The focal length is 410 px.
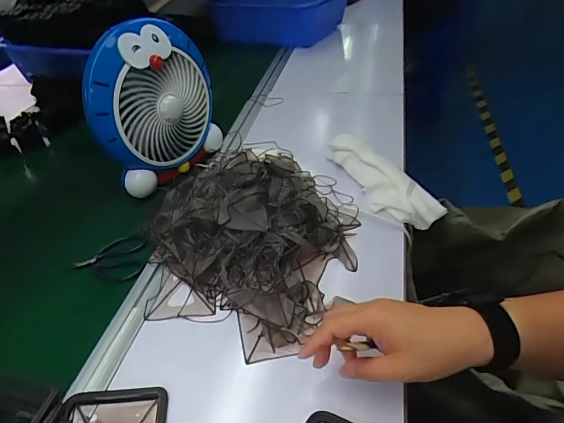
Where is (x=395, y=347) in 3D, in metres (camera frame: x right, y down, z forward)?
(0.097, 0.116, 0.351)

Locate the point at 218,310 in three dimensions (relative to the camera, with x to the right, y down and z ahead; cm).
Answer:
(-7.8, 12.0, 48.9)

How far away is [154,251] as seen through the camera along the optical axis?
0.567m

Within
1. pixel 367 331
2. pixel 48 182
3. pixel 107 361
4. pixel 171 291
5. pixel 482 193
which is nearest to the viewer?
pixel 367 331

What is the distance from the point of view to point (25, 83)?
1066 millimetres

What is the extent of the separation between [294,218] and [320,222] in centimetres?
4.7

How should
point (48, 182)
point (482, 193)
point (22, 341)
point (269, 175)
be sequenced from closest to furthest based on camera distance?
point (269, 175), point (48, 182), point (22, 341), point (482, 193)

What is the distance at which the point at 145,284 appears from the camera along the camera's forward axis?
0.529m

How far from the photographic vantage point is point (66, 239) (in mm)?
1102

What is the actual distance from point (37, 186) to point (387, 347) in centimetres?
95.4

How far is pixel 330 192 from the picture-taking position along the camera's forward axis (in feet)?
2.197

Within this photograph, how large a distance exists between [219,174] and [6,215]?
718 millimetres

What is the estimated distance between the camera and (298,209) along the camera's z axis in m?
0.577

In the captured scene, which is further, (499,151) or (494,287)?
(499,151)

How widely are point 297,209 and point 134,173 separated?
0.272 meters

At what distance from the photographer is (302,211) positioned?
575 mm

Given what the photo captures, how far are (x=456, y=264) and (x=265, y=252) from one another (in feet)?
2.303

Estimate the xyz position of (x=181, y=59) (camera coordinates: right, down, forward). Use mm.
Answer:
(-159, -238, 654)

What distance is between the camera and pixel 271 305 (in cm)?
48.0

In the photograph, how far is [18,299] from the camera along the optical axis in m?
1.105

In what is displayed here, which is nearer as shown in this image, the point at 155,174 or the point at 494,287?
the point at 155,174

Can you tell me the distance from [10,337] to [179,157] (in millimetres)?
858

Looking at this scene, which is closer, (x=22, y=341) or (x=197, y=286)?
(x=197, y=286)
